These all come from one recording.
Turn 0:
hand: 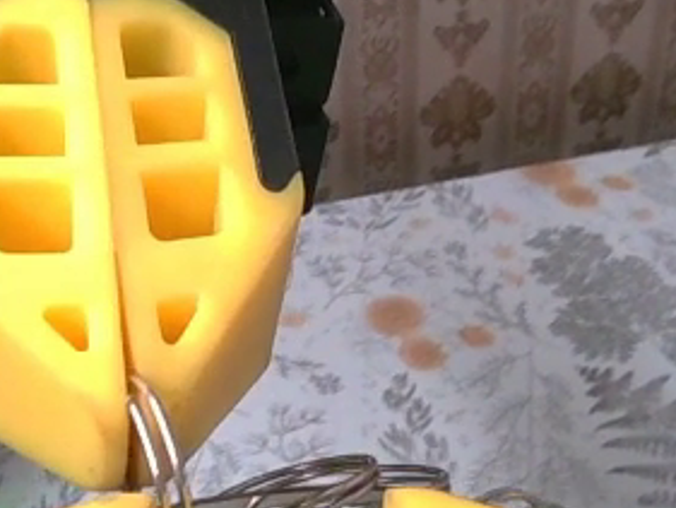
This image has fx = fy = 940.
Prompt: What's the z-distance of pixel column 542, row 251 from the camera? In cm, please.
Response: 69.6 cm

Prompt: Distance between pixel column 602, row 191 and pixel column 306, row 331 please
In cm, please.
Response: 28.1 cm

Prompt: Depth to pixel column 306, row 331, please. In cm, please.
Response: 63.1 cm

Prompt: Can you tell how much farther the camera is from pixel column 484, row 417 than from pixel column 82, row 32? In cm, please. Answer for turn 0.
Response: 44.5 cm

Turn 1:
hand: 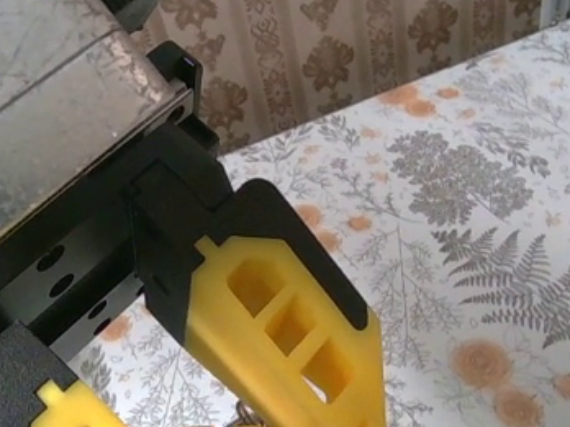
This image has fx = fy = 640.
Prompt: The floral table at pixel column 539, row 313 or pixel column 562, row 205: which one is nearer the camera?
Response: the floral table at pixel column 539, row 313

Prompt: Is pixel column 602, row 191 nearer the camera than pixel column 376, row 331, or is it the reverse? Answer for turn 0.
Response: pixel column 376, row 331

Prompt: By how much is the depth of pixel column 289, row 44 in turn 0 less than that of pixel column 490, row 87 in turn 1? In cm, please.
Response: 55.5 cm

